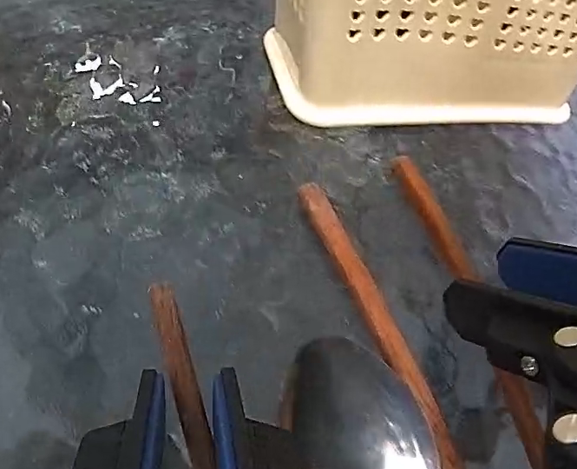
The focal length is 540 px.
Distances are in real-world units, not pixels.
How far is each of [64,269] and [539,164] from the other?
180 mm

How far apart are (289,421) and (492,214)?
0.11 m

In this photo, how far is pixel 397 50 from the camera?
17.1cm

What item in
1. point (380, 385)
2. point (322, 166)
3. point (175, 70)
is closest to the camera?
point (380, 385)

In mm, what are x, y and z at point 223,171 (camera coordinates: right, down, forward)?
(-21, -21, 173)

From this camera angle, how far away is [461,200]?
18.0 centimetres

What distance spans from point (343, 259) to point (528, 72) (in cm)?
11.3

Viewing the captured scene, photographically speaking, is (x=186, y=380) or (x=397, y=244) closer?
(x=186, y=380)

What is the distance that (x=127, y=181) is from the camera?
0.544ft

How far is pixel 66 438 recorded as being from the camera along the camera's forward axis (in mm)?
116

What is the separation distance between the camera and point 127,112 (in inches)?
7.28

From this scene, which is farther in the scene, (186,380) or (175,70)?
(175,70)

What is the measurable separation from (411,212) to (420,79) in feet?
0.16

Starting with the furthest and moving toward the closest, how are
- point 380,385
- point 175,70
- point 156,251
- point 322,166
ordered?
1. point 175,70
2. point 322,166
3. point 156,251
4. point 380,385

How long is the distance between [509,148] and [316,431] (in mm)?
147

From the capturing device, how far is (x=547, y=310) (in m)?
0.11

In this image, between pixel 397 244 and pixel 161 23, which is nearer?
pixel 397 244

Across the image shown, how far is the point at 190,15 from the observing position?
0.23 metres

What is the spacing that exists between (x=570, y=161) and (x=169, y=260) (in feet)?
0.56

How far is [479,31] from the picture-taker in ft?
0.55

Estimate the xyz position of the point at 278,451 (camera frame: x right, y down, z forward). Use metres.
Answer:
(-0.001, 0.038, 0.090)

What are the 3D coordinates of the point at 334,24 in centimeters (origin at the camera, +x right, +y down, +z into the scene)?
(1.6, -6.5, 15.7)

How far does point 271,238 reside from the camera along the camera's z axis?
16.0cm
